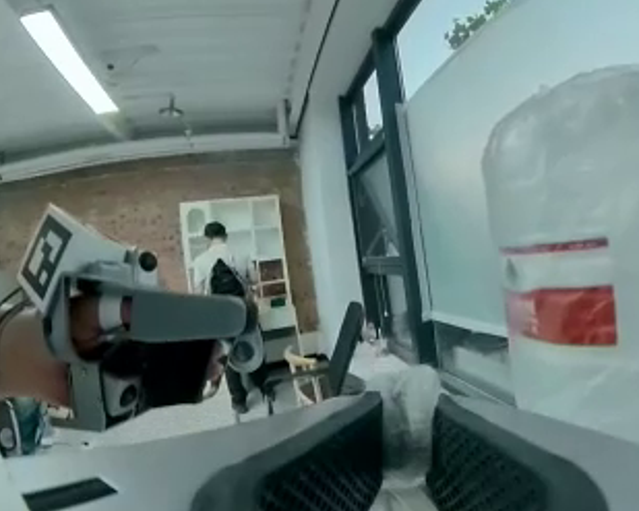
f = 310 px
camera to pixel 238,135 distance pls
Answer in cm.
It's 333.5 cm away.
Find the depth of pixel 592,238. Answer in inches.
About 7.6 in from the camera.
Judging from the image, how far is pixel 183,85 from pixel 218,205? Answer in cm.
About 124.7 cm, straight-line.
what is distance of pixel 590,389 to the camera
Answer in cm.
It's about 19.9 cm away.
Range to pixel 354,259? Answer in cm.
Its depth is about 269.4 cm.
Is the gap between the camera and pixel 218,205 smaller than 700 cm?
yes
